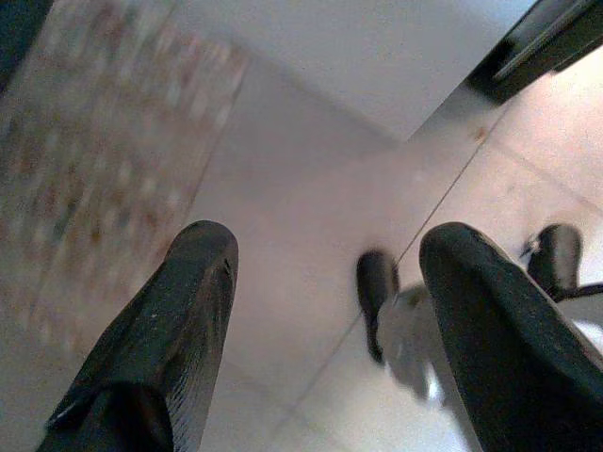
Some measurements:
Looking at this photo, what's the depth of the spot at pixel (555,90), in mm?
616 mm
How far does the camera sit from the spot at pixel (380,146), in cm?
63.5 cm
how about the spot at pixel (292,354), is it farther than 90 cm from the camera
nope
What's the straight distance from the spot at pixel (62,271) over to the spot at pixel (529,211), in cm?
82.3 cm
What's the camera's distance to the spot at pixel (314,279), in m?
0.654 m
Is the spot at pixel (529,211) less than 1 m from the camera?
yep
